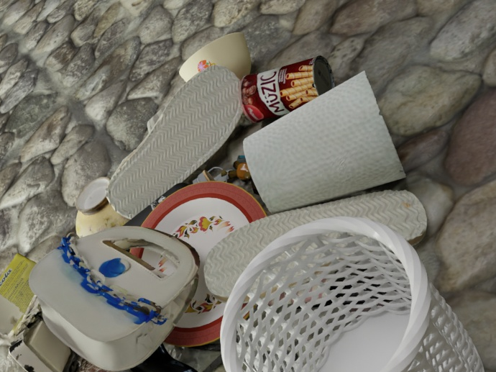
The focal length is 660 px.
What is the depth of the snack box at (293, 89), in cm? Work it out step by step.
Edge pixels: (242, 103), (333, 78)
True size ≈ 13.7 cm
Size in pixels = √((333 − 242)² + (103 − 78)²) = 94 px
Distance from the camera = focal length × true size ÷ size in pixels = 660 × 13.7 ÷ 94 = 96.2 cm
